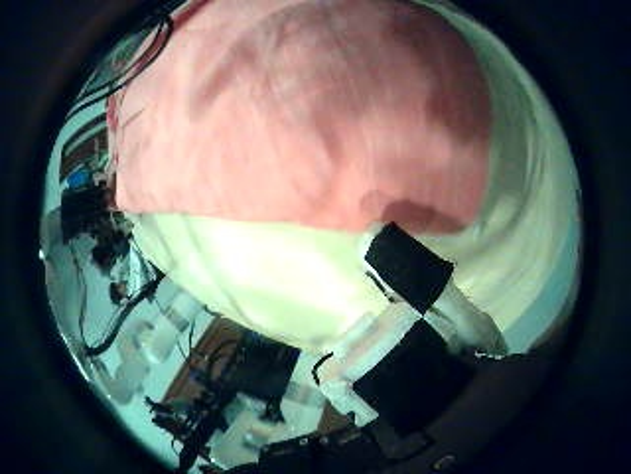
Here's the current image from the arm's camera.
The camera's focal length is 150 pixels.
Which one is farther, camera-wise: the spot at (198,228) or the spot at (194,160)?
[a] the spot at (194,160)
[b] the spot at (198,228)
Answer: b
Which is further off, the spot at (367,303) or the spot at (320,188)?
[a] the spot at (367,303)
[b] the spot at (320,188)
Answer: a
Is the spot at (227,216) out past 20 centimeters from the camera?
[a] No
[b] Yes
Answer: a
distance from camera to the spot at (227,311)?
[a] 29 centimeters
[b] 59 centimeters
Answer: a
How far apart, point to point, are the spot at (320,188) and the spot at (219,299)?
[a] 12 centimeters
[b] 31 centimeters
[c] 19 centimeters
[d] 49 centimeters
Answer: b
